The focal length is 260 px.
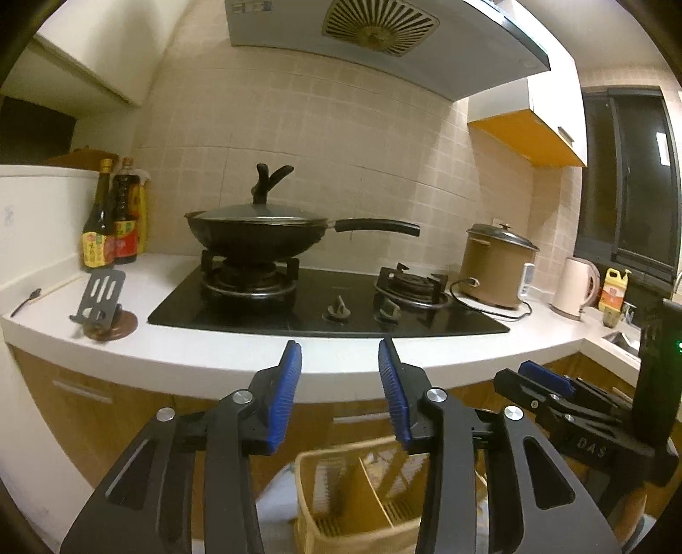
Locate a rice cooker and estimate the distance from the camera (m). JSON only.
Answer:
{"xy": [497, 264], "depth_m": 0.708}

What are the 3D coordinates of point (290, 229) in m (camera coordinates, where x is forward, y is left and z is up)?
(0.449, 0.087, 0.093)

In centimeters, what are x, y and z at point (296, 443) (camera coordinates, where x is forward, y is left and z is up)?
(34.2, 6.8, -24.5)

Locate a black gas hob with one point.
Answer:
(324, 307)

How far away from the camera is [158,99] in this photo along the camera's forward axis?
55.8cm

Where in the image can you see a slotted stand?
(102, 298)

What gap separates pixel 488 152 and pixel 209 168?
1124 mm

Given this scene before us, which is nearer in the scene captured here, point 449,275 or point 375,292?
point 375,292

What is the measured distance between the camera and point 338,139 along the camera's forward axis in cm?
77.9

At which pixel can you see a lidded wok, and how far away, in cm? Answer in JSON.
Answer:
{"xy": [260, 230], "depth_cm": 42.5}

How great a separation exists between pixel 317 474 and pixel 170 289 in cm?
45.8

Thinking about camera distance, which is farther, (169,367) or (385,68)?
(385,68)

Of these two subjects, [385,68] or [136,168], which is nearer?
[136,168]

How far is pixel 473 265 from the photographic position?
0.778 m

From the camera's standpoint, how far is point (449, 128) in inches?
33.89

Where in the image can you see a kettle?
(573,289)

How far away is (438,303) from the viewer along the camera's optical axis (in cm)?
61.8

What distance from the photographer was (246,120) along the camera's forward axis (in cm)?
68.3

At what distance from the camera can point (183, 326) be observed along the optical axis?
32.7 cm

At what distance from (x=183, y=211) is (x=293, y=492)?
0.810 metres

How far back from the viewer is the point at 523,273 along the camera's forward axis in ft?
2.237

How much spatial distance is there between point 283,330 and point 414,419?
0.331 meters

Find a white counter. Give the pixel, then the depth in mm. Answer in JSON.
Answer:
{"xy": [212, 358], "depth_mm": 280}
